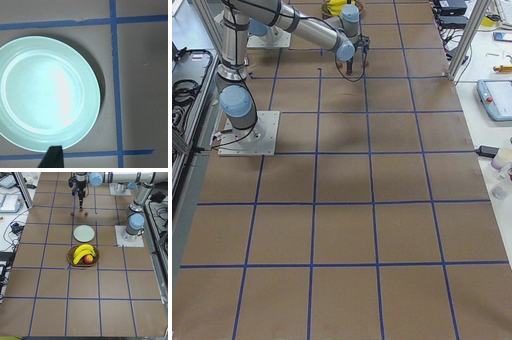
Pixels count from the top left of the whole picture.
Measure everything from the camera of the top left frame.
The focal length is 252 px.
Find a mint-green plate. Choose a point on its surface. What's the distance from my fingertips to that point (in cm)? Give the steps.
Where the fingertips would meet: at (138, 152), depth ≈ 15.9 cm
Mint-green plate: at (40, 93), depth ≈ 43.4 cm
Forward = object depth - fingertip depth = 43.4 - 15.9 = 27.5 cm
Right of the fingertips ≈ -14.8 cm
Down from the fingertips ≈ -3.6 cm
Straight-line distance = √(forward² + right² + down²) = √(27.5² + (-14.8)² + (-3.6)²) = 31.4 cm
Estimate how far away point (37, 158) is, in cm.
47.4
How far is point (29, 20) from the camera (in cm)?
40.6
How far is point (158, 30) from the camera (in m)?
0.408
